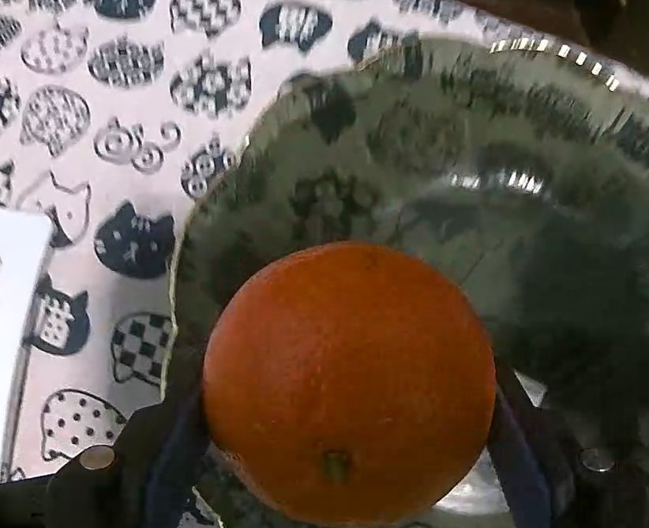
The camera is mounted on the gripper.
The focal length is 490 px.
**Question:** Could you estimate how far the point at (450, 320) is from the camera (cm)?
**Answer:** 9.2 cm.

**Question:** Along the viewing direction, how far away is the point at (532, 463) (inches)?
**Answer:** 3.0 in.

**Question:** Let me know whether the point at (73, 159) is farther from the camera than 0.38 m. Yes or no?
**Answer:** No.

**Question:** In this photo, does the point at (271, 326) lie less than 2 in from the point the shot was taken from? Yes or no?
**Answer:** No.

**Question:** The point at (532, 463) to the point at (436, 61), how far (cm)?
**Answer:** 20.0 cm.

